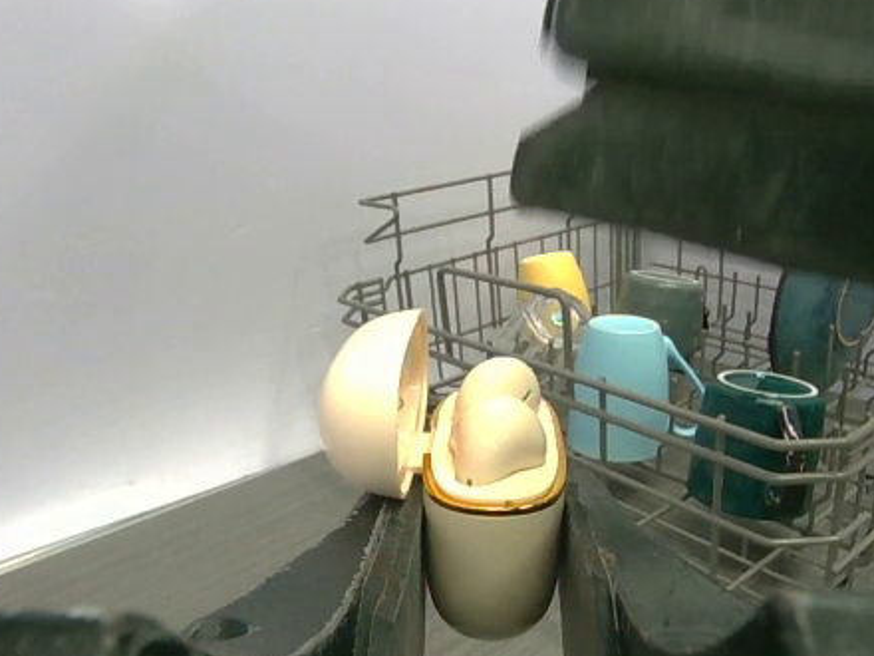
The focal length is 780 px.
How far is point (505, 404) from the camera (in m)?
0.124
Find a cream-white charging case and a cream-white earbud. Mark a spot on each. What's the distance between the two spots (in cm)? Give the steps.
Cream-white charging case: at (491, 533), depth: about 11.4 cm
Cream-white earbud: at (499, 438), depth: about 11.9 cm
Difference across the image: about 1.4 cm
Depth difference = 11.9 - 11.4 = 0.5 cm
Straight-line distance = sqrt(difference across the image^2 + depth difference^2) = sqrt(1.4^2 + 0.5^2) = 1.5 cm
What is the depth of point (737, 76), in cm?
7.6
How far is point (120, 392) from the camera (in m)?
0.663
